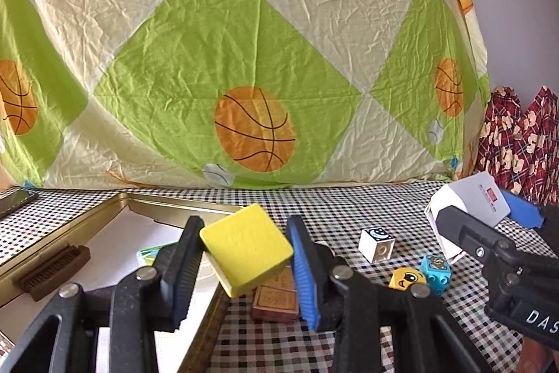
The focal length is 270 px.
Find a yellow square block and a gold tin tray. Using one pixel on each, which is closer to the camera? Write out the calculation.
Yellow square block: pixel (246, 248), depth: about 9.8 cm
Gold tin tray: pixel (36, 261), depth: about 19.6 cm
Compare the depths: 9.8 < 19.6
Answer: yellow square block
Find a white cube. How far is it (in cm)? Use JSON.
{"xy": [377, 243], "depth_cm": 28.2}
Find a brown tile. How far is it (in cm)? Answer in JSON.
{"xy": [275, 300], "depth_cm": 21.3}
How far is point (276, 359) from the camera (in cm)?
15.9
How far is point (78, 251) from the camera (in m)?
0.24
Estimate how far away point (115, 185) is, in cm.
49.3
